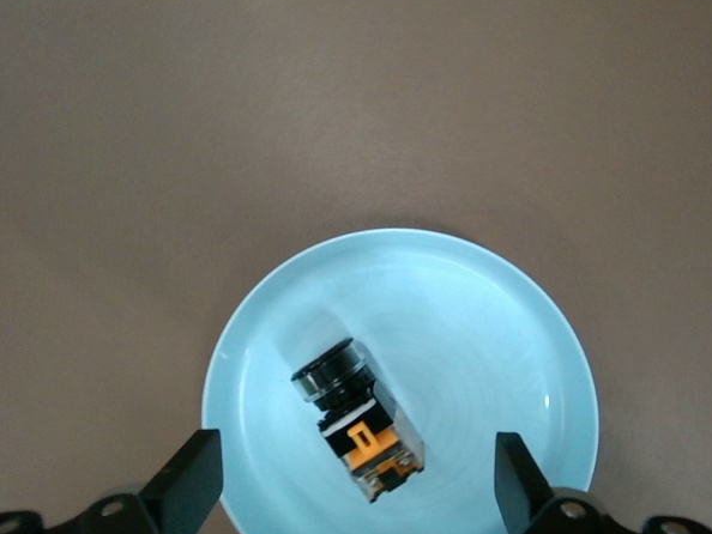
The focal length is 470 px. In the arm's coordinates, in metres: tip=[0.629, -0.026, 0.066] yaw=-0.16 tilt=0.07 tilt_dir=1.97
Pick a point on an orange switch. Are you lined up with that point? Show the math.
Orange switch: pixel (356, 417)
Spot straight below the gripper: (367, 421)
Error right in the picture ~ -0.004 m
Error up in the picture ~ 0.002 m
Picture right, in the arm's axes = (cos(yaw), sin(yaw)) = (cos(-0.16), sin(-0.16)) = (0.987, -0.159)
Picture up, in the arm's axes = (-sin(yaw), cos(yaw)) = (0.159, 0.987)
Move = error right * picture right + error up * picture up = -0.004 * (0.987, -0.159) + 0.002 * (0.159, 0.987) = (-0.004, 0.003) m
New position = tip + move = (0.629, -0.026) + (-0.004, 0.003) = (0.625, -0.023) m
Length of the move = sqrt((-0.004)**2 + 0.003**2) = 0.005 m
Lined up (within 0.02 m)? 0.005 < 0.02, so yes
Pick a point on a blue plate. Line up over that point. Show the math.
Blue plate: pixel (504, 338)
Spot straight below the gripper: (367, 421)
Error right in the picture ~ 0.065 m
Error up in the picture ~ 0.032 m
Picture right, in the arm's axes = (cos(yaw), sin(yaw)) = (cos(-0.16), sin(-0.16)) = (0.987, -0.159)
Picture up, in the arm's axes = (-sin(yaw), cos(yaw)) = (0.159, 0.987)
Move = error right * picture right + error up * picture up = 0.065 * (0.987, -0.159) + 0.032 * (0.159, 0.987) = (0.069, 0.021) m
New position = tip + move = (0.629, -0.026) + (0.069, 0.021) = (0.698, -0.005) m
Length of the move = sqrt(0.069**2 + 0.021**2) = 0.072 m
Lined up before moving (within 0.02 m)? 0.072 >= 0.02, so no
